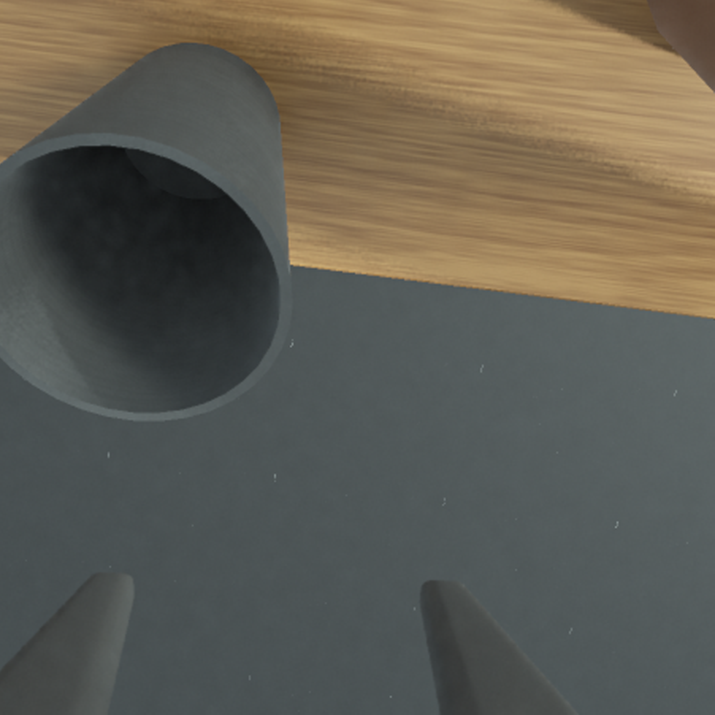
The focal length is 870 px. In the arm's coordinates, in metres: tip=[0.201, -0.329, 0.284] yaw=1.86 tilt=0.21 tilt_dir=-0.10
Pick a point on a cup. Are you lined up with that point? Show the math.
Cup: pixel (140, 243)
Going straight down, the gripper lands at: (334, 87)
Gap right in the image ≈ -0.062 m
Gap up in the image ≈ -0.045 m
Image right, in the arm's axes = (cos(yaw), sin(yaw)) = (cos(1.86), sin(1.86)) = (-0.285, 0.958)
Image up, in the arm's axes = (-sin(yaw), cos(yaw)) = (-0.958, -0.285)
Move = gap right × image right + gap up × image up = -0.062 × (-0.285, 0.958) + (-0.045) × (-0.958, -0.285) = (0.061, -0.047) m
Target = tip + move = (0.201, -0.329) + (0.061, -0.047) = (0.262, -0.376) m
Length of the move = √(0.061² + (-0.047)²) = 0.077 m
Lined up (within 0.02 m)? 0.077 ≥ 0.02, so no
